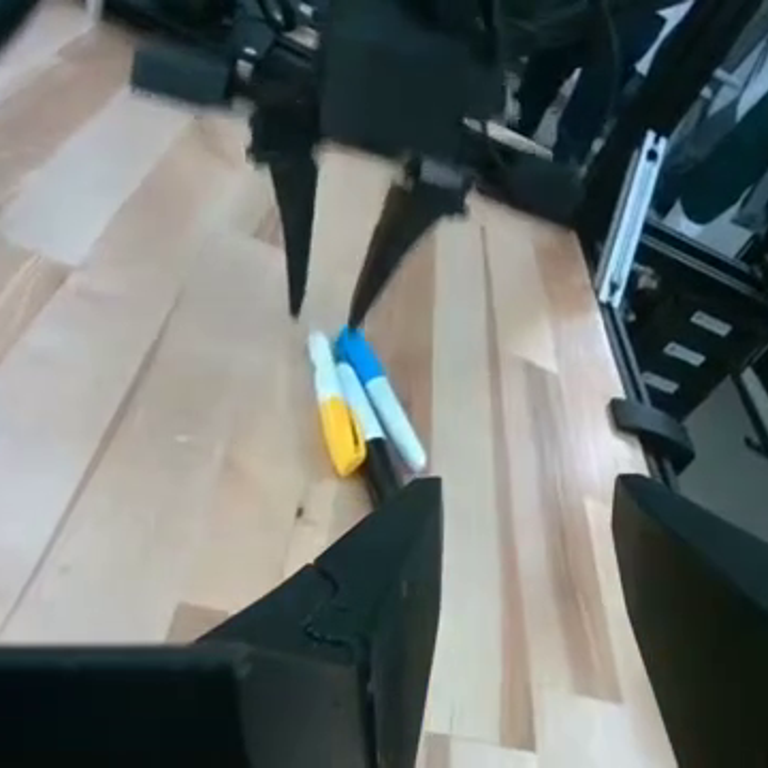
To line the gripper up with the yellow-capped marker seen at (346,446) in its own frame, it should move 65mm left and 69mm down.
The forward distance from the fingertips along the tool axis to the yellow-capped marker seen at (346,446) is 175mm.
